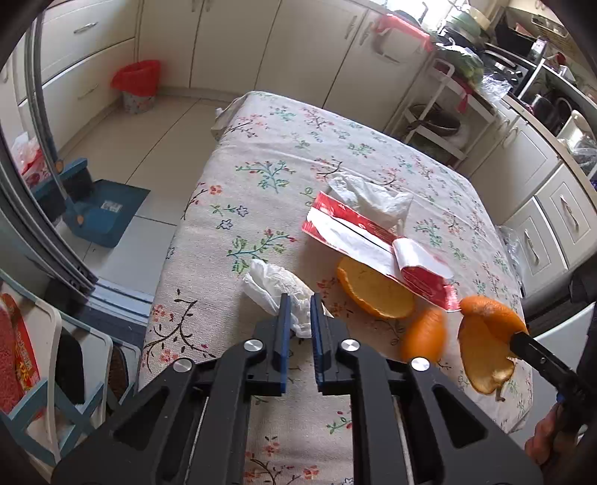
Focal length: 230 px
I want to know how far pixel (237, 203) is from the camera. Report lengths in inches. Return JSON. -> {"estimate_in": 7.0}
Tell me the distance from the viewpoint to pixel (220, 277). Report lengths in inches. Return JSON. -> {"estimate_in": 5.6}
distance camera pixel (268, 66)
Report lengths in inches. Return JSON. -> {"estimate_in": 34.7}
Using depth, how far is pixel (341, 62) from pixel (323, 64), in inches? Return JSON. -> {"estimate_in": 3.4}
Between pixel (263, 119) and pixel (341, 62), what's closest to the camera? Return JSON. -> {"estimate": "pixel (263, 119)"}
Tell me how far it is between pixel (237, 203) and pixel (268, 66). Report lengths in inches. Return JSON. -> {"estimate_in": 42.9}
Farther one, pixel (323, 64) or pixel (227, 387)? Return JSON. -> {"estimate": "pixel (323, 64)"}
